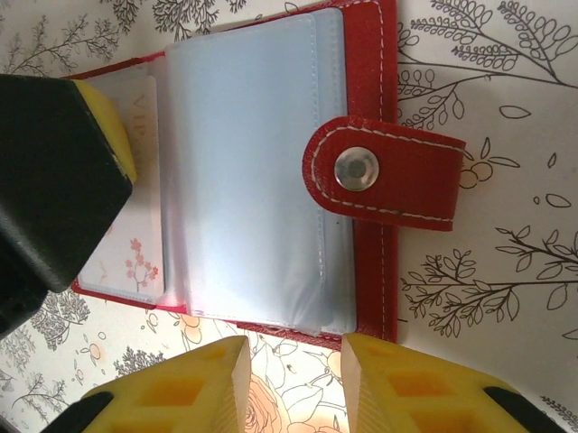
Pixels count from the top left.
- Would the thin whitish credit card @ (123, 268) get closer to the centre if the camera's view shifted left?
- Yes
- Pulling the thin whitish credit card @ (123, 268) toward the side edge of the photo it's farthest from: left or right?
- Right
